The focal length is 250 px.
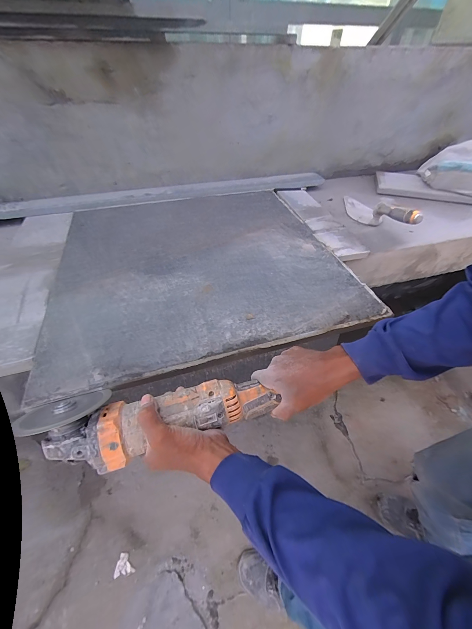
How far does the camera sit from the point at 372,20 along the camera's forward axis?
1.824 meters

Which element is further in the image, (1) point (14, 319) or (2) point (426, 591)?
(1) point (14, 319)

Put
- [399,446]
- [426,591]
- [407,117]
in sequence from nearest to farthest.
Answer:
[426,591], [407,117], [399,446]

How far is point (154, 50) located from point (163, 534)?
1420mm

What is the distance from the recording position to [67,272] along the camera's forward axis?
0.533 m

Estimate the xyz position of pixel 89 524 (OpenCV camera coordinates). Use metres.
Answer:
(-0.501, 0.717, 0.867)

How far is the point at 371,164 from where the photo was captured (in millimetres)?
996

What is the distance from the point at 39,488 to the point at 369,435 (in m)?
1.270

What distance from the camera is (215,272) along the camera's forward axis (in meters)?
0.546

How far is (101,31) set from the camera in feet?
1.876

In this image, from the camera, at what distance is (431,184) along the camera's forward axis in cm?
89.1

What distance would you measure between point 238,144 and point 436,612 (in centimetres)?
99.9

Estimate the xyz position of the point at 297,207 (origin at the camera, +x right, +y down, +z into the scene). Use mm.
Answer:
(187, -325, 775)

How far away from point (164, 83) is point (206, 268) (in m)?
0.551

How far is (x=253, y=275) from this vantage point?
1.788 ft

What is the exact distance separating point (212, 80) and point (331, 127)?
1.398ft

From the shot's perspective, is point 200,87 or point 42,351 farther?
point 200,87

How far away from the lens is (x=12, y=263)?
1.863 feet

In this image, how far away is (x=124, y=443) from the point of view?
0.310m

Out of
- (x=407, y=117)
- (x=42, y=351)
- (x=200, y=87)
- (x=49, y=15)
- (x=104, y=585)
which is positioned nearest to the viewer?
(x=42, y=351)

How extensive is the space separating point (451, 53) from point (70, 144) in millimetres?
1221

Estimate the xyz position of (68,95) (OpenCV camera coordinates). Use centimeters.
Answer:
(-41.5, -54.3, 63.1)
